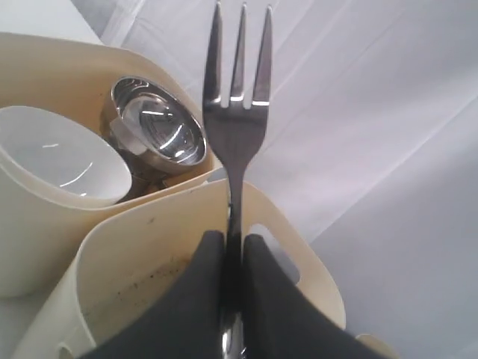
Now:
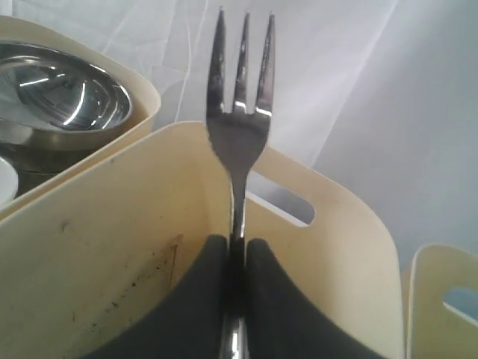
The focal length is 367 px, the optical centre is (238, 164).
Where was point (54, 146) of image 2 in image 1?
[152, 163]
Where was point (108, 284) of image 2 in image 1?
[141, 267]
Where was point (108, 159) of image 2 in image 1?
[188, 189]
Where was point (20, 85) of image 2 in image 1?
[142, 112]
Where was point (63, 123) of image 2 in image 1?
[160, 147]
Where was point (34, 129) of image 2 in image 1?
[147, 149]
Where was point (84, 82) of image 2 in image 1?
[182, 124]
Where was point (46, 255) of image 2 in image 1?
[133, 232]
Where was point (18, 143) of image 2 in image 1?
[136, 154]
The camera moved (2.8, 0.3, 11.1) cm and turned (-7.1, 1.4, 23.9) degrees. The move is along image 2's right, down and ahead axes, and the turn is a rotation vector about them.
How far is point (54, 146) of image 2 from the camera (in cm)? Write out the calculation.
Same point in image 1: (152, 163)
Lens distortion: small
Without the rotation = (152, 163) rotated by (7.1, -1.4, -23.9) degrees = (140, 156)
Shift in x = 140 − 54 = 86 px
Pixels from centre = 140 − 238 = -98 px
Depth = (focal length × move right − pixels from centre × move ahead) / shift = (367 × 2.8 − (-98) × 11.1) / 86 = (1027.6 − (-1087.8)) / 86 = 2115.4 / 86 = 24.6 cm
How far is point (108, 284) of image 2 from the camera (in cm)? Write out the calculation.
Same point in image 1: (141, 267)
Lens distortion: small
Without the rotation = (141, 267) rotated by (7.1, -1.4, -23.9) degrees = (175, 252)
Shift in x = 175 − 108 = 67 px
Pixels from centre = 175 − 238 = -63 px
Depth = (focal length × move right − pixels from centre × move ahead) / shift = (367 × 2.8 − (-63) × 11.1) / 67 = (1027.6 − (-699.3)) / 67 = 1726.9 / 67 = 25.8 cm
